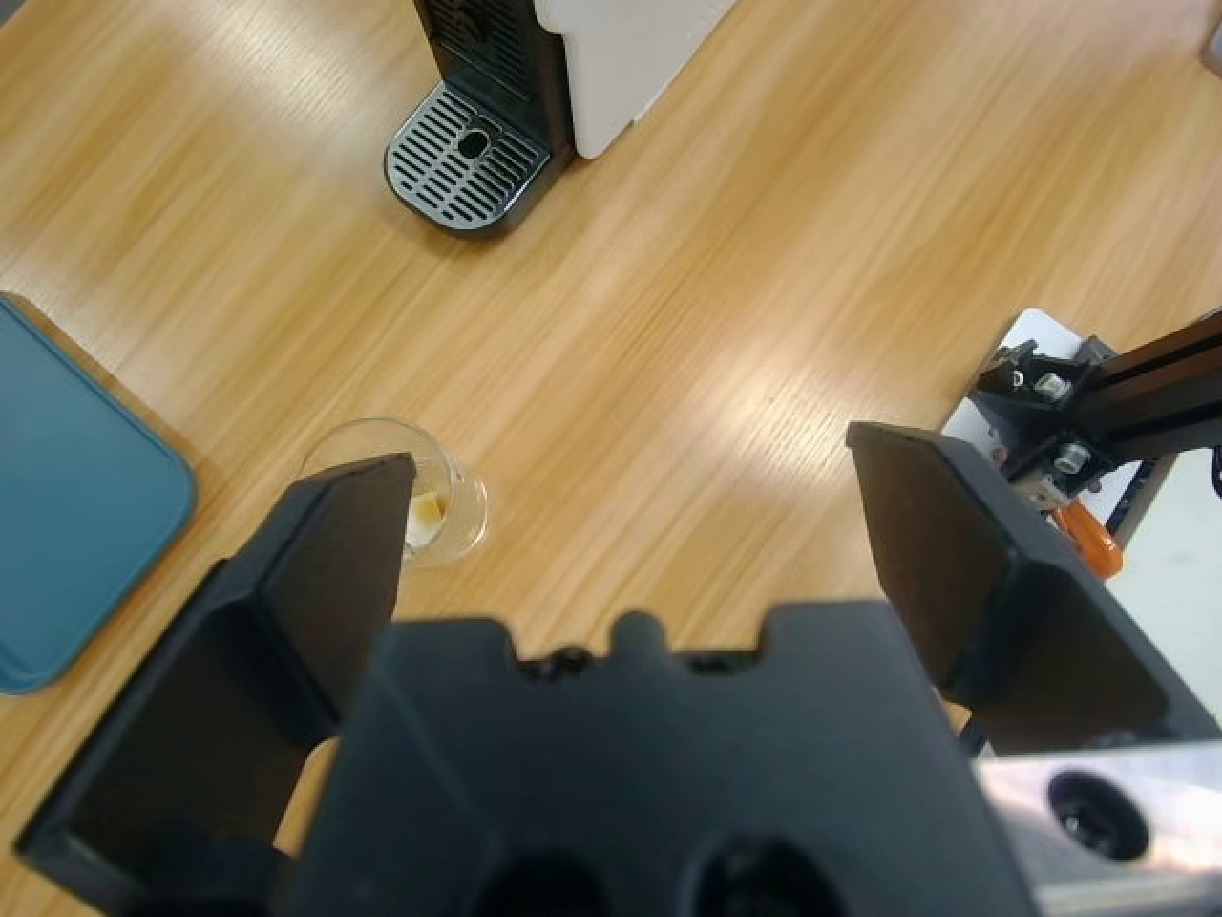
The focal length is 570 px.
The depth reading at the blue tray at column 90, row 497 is 33.2 cm.
